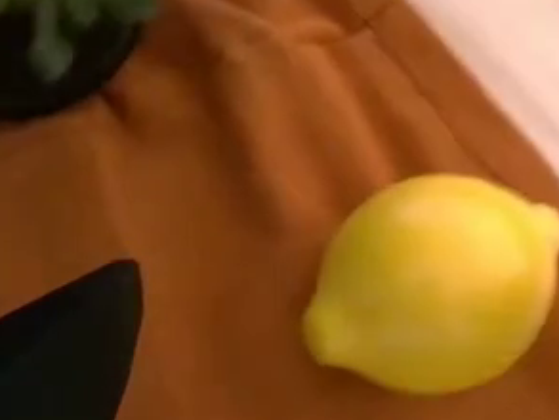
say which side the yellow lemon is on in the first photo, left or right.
Right.
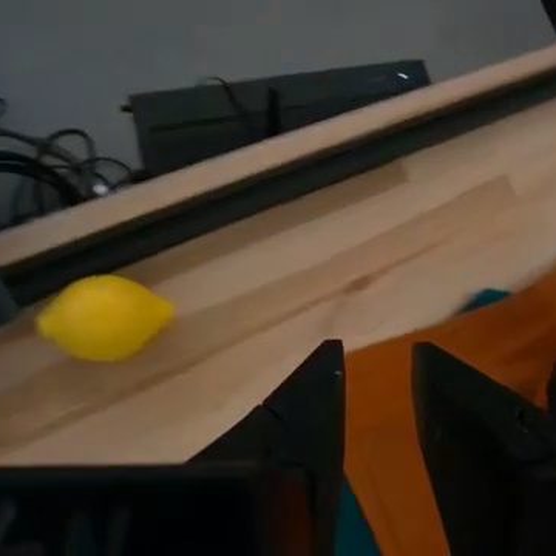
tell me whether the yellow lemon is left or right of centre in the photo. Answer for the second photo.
Left.
